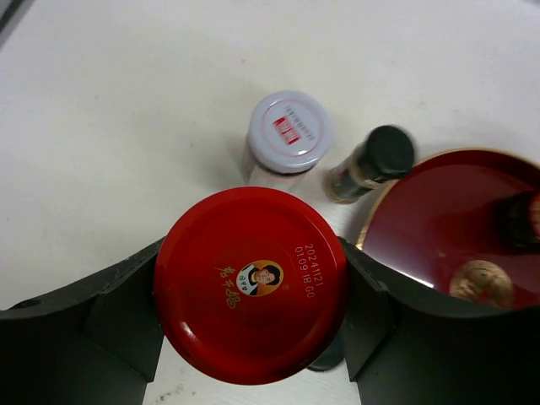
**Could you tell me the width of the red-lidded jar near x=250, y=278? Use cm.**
6.5 centimeters

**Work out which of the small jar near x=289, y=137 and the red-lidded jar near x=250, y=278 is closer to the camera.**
The red-lidded jar

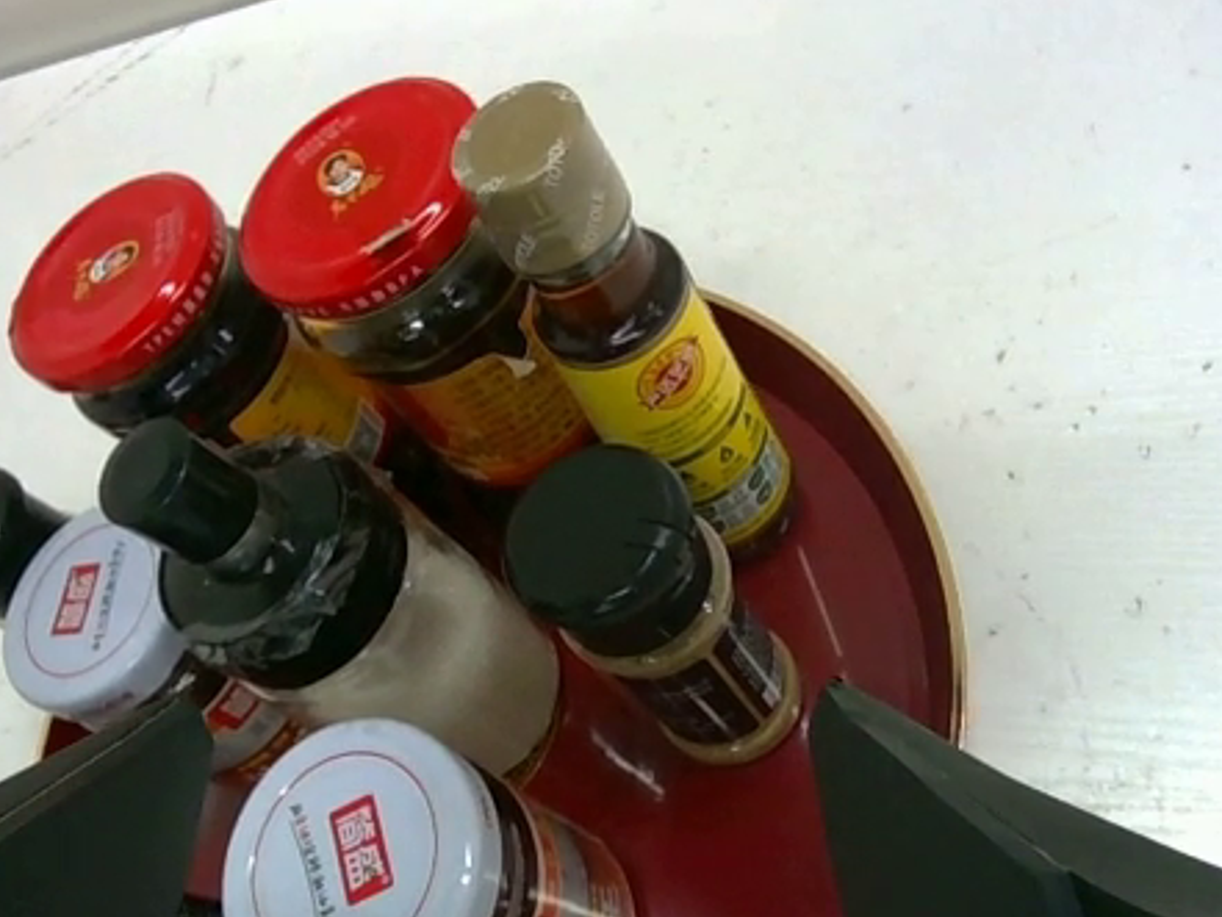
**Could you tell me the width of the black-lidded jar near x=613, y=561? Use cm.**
3.7 centimeters

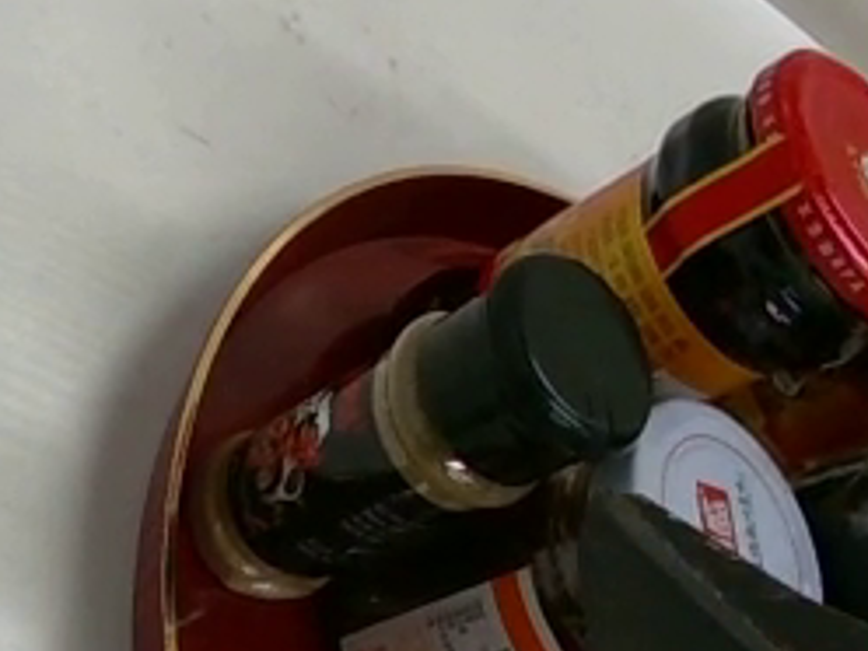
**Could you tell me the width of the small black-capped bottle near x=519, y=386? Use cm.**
3.3 centimeters

